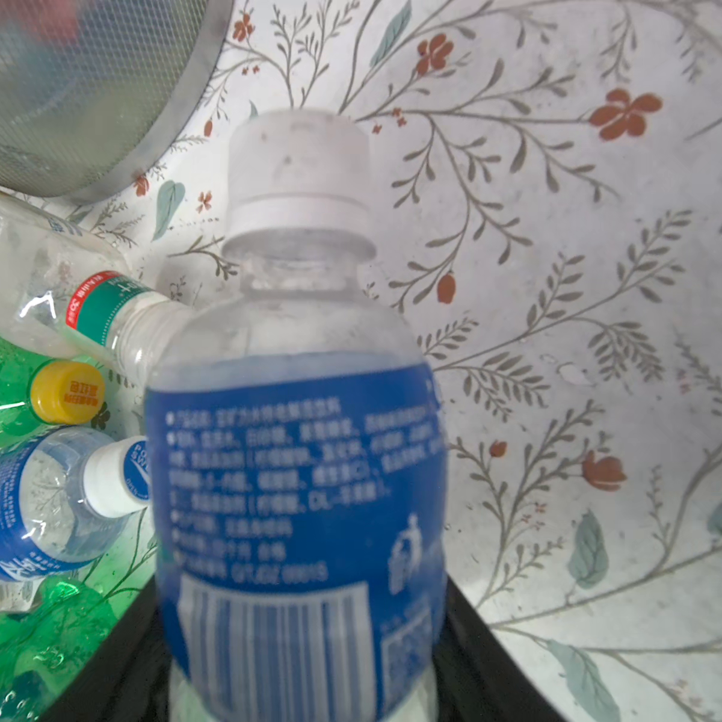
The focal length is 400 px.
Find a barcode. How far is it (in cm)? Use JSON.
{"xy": [280, 653], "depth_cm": 5.6}
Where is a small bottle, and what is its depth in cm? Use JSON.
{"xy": [12, 262], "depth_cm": 18.7}
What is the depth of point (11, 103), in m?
0.176
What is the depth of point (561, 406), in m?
0.143
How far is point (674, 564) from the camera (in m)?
0.127
